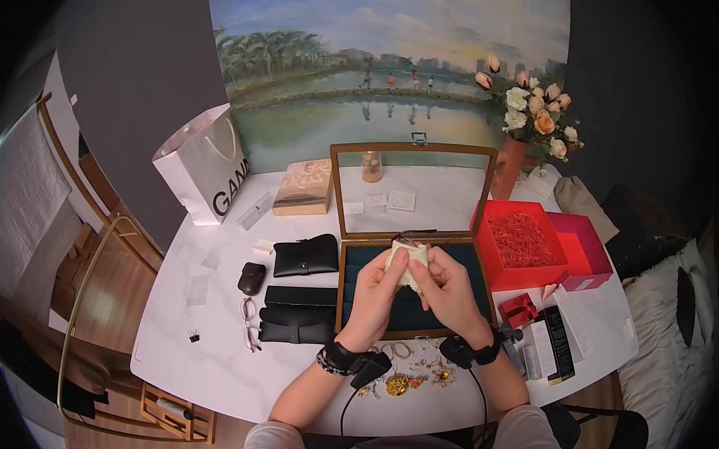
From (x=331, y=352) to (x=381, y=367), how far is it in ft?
0.235

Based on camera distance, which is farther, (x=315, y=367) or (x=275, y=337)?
(x=275, y=337)

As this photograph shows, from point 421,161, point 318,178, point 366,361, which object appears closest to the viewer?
point 366,361

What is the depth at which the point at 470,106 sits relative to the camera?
27.78 inches

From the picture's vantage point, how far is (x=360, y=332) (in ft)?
0.984

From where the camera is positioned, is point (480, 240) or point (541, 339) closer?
point (541, 339)

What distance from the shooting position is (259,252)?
0.649 meters

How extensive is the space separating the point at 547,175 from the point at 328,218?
0.874 meters

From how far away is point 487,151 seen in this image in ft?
1.534

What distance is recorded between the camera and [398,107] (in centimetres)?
73.5

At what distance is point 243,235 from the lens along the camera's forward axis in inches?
27.63

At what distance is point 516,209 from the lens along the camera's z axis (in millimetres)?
625

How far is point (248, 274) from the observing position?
55.6 cm

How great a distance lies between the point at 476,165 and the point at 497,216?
1.073ft

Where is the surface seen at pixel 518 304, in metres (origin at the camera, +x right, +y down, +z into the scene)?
(0.377, 0.181, 0.469)

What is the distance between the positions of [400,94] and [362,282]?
63.9 cm

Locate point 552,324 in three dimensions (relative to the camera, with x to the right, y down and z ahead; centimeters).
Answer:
(44.7, 21.9, 40.3)

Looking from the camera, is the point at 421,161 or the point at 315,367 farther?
the point at 421,161

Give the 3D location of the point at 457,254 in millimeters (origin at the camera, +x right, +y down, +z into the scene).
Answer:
(259, 76, 612)

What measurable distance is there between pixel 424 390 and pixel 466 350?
6.53 inches

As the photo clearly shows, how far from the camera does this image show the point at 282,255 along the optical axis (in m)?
0.627

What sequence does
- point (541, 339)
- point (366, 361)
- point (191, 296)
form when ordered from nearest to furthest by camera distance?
point (366, 361), point (541, 339), point (191, 296)

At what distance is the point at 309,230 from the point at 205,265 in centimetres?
34.6
